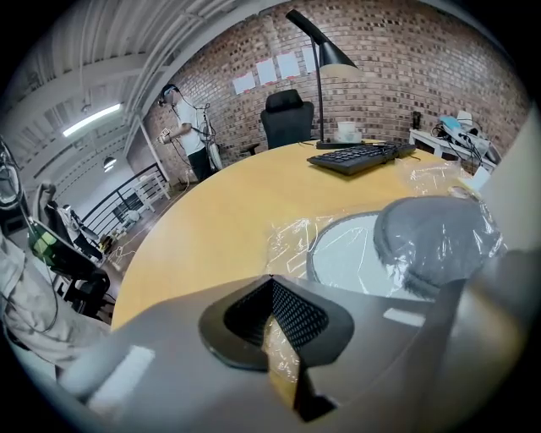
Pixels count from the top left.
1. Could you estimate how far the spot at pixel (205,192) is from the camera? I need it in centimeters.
34.5 cm
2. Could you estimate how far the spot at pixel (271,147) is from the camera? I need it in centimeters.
125.0 cm
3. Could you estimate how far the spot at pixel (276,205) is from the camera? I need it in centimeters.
20.9 cm
